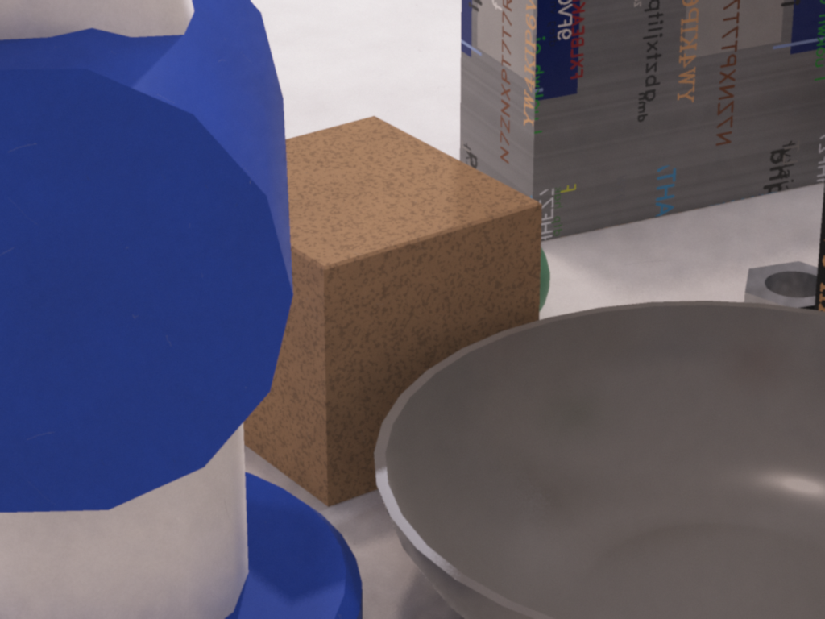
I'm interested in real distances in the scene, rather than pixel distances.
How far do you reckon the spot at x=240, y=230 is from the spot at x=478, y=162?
400 mm
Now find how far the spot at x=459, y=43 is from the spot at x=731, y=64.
205 mm
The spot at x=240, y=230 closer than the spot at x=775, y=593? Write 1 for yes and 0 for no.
1
